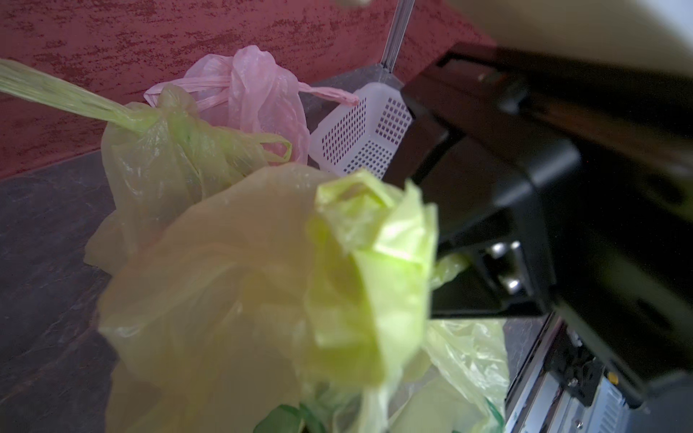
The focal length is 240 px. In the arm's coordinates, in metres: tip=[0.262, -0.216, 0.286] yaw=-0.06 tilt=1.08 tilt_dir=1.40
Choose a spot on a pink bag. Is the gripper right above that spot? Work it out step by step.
Pink bag: at (244, 91)
Spot straight below the gripper: (302, 380)
Gap right in the image ≈ -0.120 m
Gap up in the image ≈ 0.311 m
Image right, in the arm's axes = (cos(yaw), sin(yaw)) = (cos(-0.06), sin(-0.06)) = (0.998, -0.060)
Image up, in the arm's axes = (-sin(yaw), cos(yaw)) = (0.060, 0.998)
Move = gap right · image right + gap up · image up = -0.120 · (0.998, -0.060) + 0.311 · (0.060, 0.998) = (-0.101, 0.318) m
Goal = tip + move = (0.262, -0.216) + (-0.101, 0.318) = (0.161, 0.102) m
Distance to move = √((-0.101)² + 0.318²) = 0.334 m
Lined up (within 0.02 m)? 0.334 ≥ 0.02, so no
